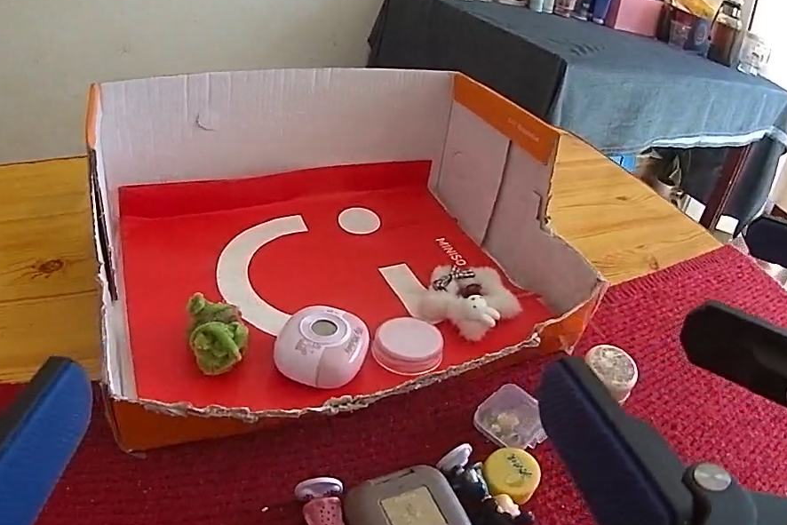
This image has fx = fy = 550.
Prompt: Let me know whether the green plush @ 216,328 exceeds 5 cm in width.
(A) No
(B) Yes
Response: (A)

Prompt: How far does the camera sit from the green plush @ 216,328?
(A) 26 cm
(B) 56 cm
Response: (A)

